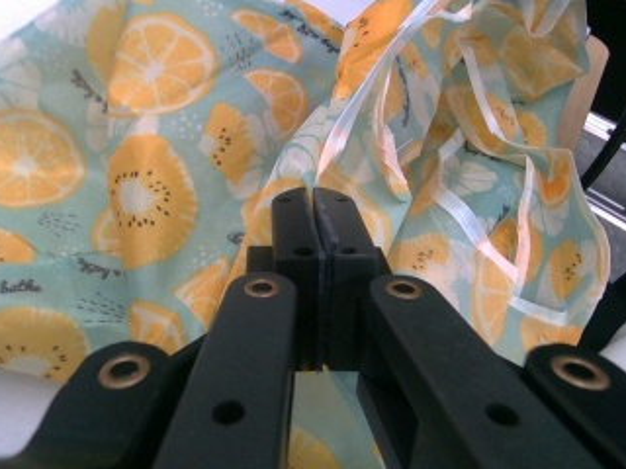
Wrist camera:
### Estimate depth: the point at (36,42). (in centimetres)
17.7 centimetres.

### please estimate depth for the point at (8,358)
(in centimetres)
14.3 centimetres.

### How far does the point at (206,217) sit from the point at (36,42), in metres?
0.112 metres.

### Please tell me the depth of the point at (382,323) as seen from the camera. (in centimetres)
7.1 centimetres.

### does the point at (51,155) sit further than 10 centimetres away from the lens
Yes.

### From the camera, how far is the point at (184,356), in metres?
0.067 metres.

